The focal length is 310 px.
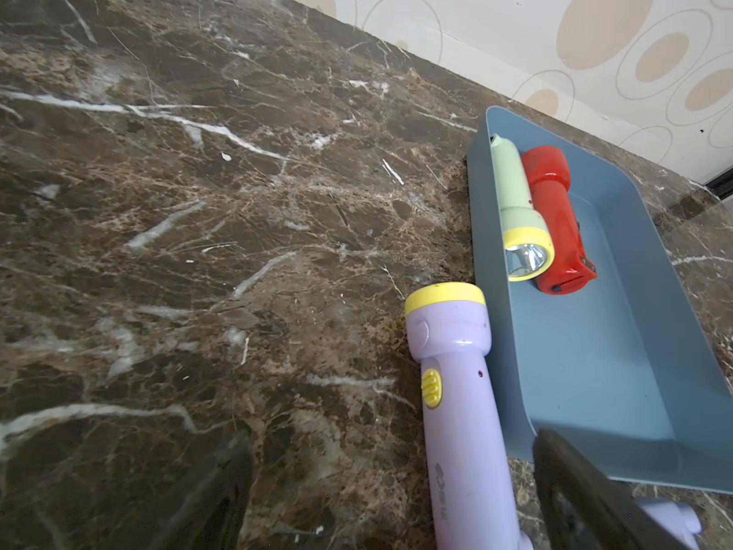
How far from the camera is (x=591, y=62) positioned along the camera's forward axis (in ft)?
1.283

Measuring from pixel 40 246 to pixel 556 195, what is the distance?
1.062ft

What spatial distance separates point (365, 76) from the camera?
0.297 m

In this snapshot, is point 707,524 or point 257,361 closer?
point 257,361

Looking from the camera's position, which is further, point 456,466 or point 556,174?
point 556,174

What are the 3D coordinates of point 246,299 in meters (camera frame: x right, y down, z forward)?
(-0.062, 0.012, 0.167)

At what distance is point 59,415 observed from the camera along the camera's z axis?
4.99 inches

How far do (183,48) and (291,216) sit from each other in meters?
0.151

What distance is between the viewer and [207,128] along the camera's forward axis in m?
0.210

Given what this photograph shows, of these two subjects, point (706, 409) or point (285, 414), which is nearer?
point (285, 414)

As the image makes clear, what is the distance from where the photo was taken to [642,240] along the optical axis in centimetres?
27.0

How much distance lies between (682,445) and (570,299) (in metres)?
0.123

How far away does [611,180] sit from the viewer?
297 mm

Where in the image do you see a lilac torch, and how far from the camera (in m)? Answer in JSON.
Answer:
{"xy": [462, 429], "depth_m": 0.134}

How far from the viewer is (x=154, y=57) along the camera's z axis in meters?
0.224

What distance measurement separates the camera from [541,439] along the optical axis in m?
0.088

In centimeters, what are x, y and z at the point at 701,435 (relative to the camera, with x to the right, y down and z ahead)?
(24.0, 10.8, 20.0)

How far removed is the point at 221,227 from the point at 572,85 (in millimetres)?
498
